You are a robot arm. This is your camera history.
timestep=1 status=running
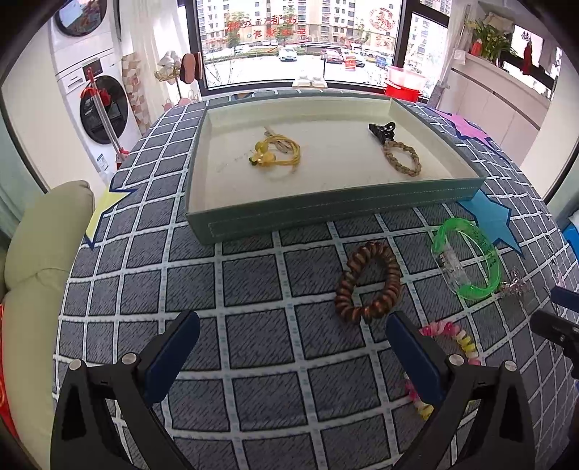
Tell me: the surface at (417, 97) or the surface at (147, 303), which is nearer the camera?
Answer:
surface at (147, 303)
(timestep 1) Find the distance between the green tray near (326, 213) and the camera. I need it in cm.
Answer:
15.9
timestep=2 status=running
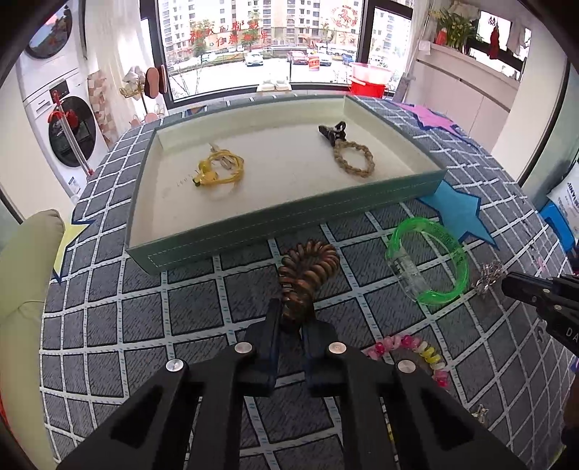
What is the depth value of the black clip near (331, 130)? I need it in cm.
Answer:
23.2
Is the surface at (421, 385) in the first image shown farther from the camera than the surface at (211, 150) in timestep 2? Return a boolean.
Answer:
False
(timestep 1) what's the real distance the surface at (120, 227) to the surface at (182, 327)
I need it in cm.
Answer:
15.4
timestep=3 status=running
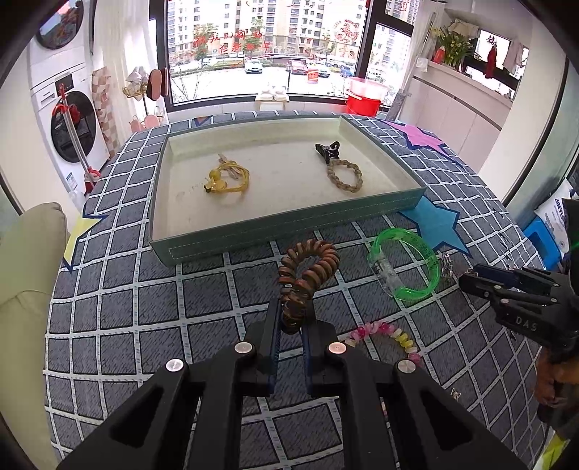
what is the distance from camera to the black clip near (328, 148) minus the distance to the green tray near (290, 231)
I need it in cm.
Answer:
8.0
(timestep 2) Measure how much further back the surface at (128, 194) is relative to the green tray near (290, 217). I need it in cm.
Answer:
4.6
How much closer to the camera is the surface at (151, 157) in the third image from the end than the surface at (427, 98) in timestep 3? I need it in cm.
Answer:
112.0
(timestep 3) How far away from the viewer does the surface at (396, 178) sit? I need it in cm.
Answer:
26.6
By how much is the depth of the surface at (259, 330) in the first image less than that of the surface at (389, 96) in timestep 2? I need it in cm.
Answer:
152.4
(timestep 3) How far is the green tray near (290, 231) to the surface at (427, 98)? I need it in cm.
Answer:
209.9
